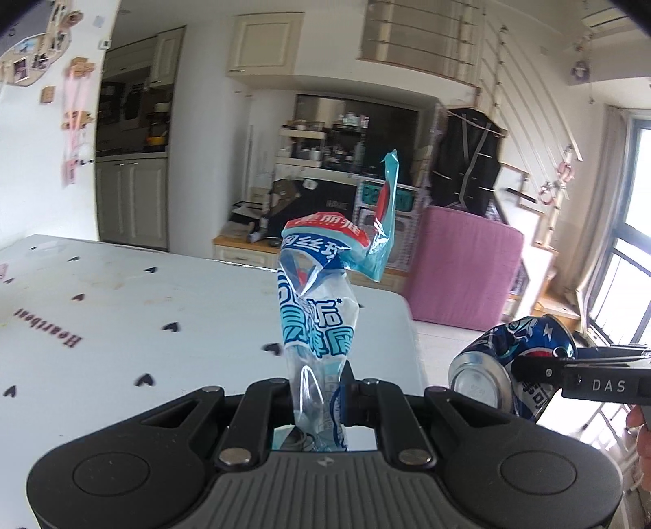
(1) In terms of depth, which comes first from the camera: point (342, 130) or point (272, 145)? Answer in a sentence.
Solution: Point (342, 130) is closer.
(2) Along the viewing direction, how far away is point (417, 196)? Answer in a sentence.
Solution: That's 6.2 feet.
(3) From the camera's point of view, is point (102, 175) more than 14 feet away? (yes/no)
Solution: No
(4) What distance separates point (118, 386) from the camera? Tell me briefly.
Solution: Estimated at 1.0 feet.
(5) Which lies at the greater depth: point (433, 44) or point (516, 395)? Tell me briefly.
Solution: Looks like point (433, 44).
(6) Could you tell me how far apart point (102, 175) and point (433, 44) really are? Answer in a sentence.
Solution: They're about 10.1 feet apart.
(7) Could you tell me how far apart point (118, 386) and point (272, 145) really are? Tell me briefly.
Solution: Straight line: 8.0 feet.
